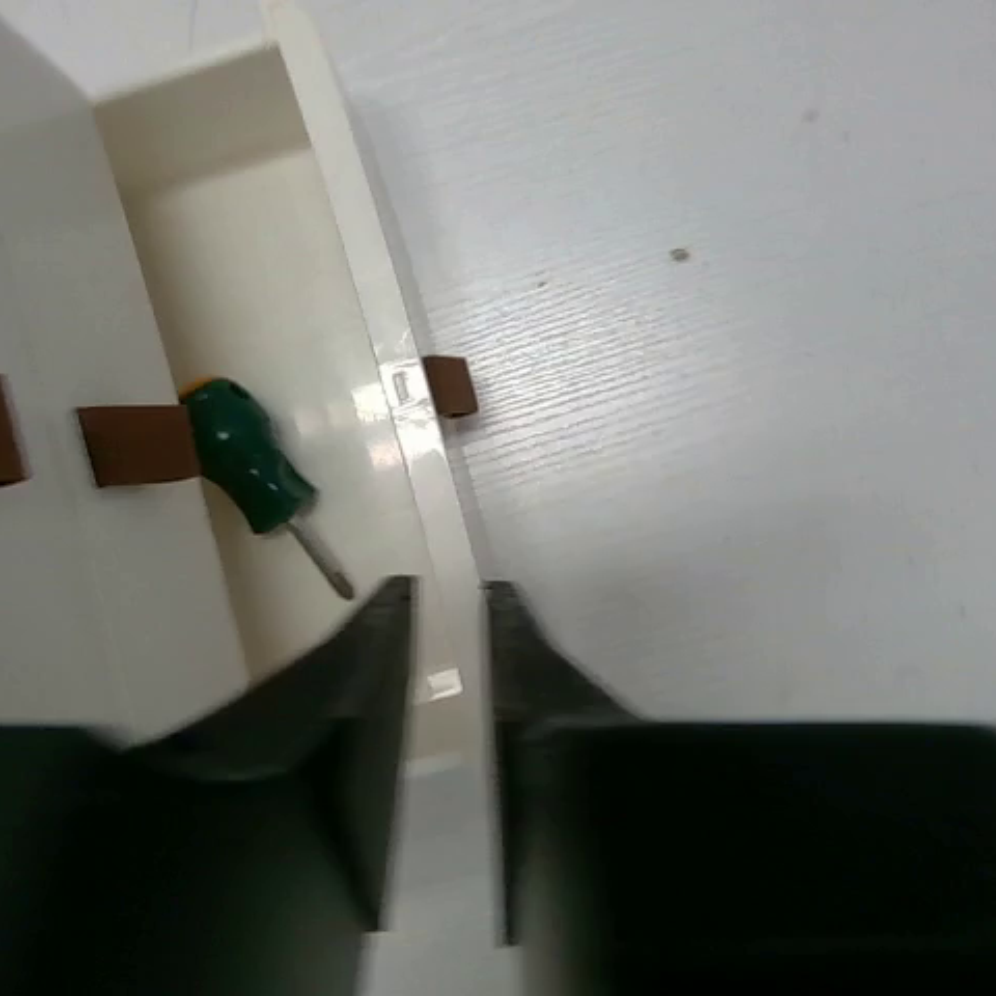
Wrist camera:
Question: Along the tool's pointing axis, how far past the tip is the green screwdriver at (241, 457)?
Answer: 0.124 meters

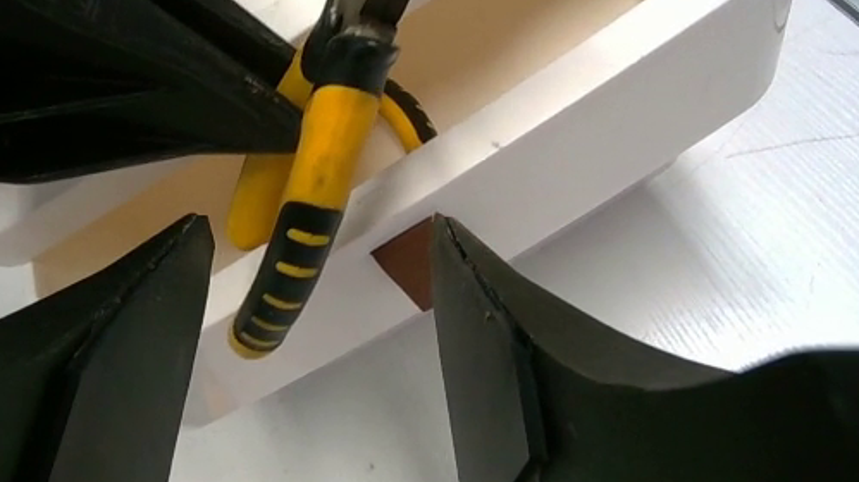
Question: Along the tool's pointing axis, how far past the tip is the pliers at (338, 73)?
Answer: 0.020 meters

